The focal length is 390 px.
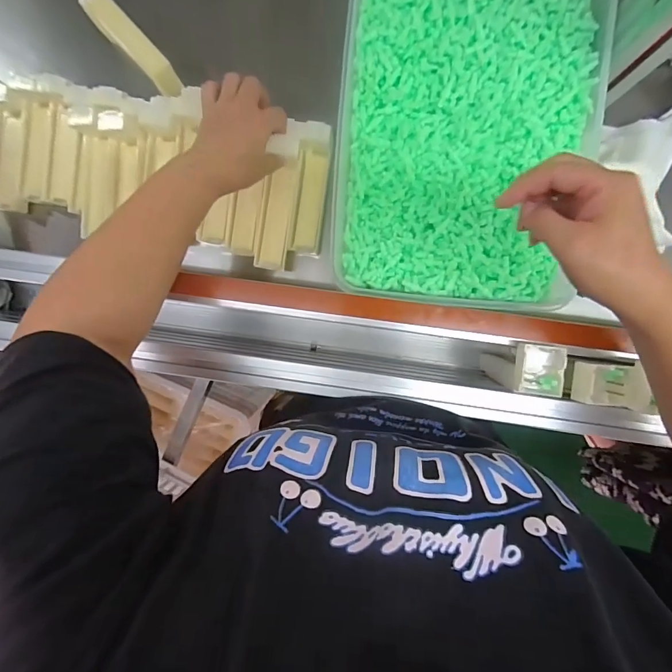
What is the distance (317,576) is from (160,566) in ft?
0.24

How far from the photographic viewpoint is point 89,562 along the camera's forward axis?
0.539 ft

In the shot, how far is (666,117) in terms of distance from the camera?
17.84 inches

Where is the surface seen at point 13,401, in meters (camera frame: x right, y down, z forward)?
(-0.176, 0.036, 0.213)

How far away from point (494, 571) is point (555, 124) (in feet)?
1.30

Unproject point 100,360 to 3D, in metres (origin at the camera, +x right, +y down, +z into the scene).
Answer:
(-0.151, 0.016, 0.251)

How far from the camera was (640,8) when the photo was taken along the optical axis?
0.33m

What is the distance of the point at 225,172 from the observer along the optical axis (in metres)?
0.35

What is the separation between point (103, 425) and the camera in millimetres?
208

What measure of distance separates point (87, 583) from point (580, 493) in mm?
1440

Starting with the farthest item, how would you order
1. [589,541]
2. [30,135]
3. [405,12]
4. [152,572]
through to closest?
[30,135]
[405,12]
[589,541]
[152,572]

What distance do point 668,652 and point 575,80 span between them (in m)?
0.44

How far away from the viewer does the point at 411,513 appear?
229 mm

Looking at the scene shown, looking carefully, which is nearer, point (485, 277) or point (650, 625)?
point (650, 625)

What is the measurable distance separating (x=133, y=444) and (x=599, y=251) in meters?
0.29

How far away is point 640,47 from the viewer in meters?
0.33

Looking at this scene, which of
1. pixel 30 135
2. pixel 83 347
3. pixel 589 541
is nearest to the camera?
pixel 589 541

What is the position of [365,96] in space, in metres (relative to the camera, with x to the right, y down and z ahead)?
(0.031, -0.255, 0.415)

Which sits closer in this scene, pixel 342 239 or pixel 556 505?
pixel 556 505

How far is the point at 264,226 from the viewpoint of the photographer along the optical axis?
0.46m

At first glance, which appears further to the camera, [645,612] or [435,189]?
[435,189]

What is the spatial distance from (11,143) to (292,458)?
1.812 feet

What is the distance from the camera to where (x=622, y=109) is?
503mm
